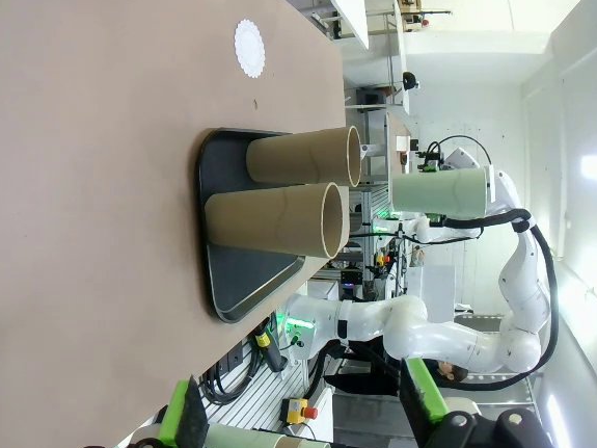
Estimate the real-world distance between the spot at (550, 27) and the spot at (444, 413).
~5193 mm
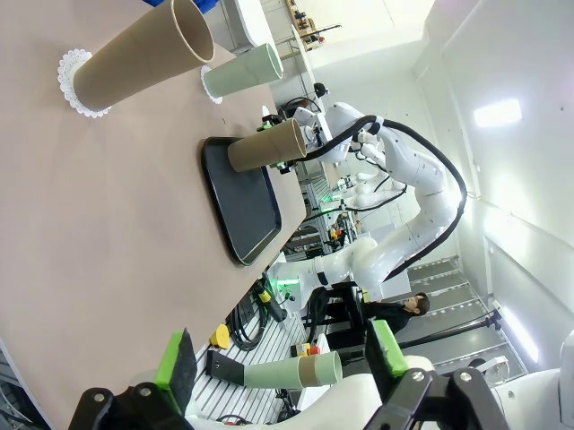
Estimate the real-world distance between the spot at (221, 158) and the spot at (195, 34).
~368 mm
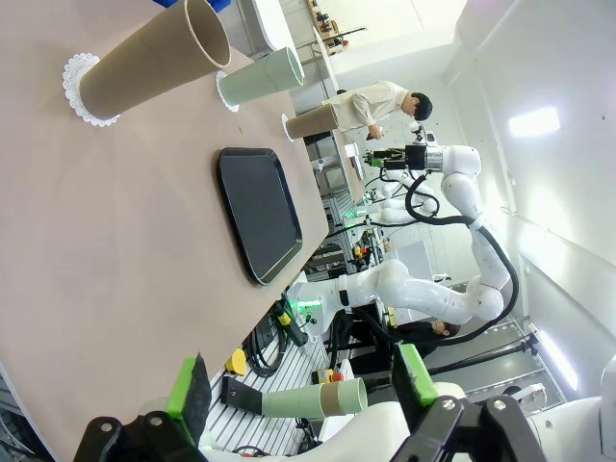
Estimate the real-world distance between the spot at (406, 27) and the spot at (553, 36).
~2338 mm
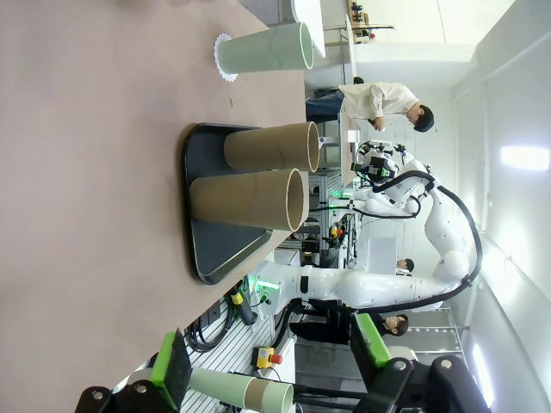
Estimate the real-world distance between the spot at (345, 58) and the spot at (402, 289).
~3665 mm
